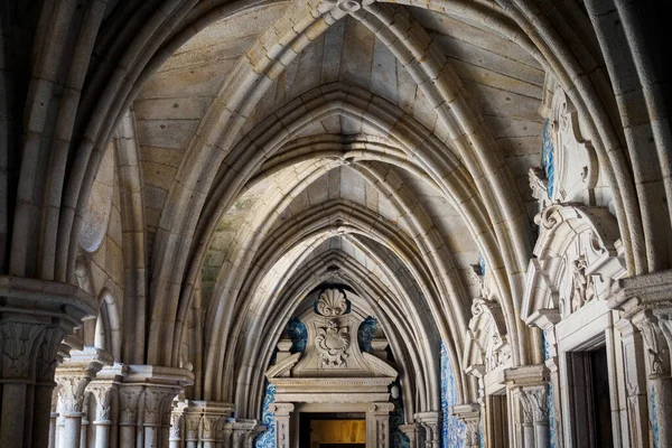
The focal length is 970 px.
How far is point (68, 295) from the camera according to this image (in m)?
5.41

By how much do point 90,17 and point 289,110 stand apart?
4081mm

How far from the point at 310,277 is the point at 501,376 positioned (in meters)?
6.71

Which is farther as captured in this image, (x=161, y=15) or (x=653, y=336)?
(x=161, y=15)

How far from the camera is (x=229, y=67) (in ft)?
27.0

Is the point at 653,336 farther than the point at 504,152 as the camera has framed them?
No

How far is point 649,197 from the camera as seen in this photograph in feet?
16.7

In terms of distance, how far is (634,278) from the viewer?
16.1ft

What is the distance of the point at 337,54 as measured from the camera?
901 centimetres

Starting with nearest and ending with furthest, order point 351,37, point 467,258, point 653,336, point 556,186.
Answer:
point 653,336, point 556,186, point 351,37, point 467,258

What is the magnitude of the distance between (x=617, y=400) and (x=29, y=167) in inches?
148

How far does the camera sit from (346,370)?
16516 millimetres

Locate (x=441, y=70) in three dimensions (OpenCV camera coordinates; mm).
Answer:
(888, -1292, 8156)

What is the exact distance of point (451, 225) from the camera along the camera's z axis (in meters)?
11.3

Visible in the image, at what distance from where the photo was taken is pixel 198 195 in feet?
28.5

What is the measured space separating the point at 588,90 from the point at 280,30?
118 inches

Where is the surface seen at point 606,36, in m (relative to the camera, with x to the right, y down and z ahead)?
(1.44, -1.00, 5.18)

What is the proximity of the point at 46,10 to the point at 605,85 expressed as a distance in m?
3.22

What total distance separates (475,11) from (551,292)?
2.19 metres

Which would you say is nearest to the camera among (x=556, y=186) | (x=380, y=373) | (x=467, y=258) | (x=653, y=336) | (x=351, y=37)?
(x=653, y=336)

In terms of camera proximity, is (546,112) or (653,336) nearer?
(653,336)

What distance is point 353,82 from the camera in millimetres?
9477

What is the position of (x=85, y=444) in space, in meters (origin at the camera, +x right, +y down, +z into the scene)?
(-2.11, 1.85, 8.18)
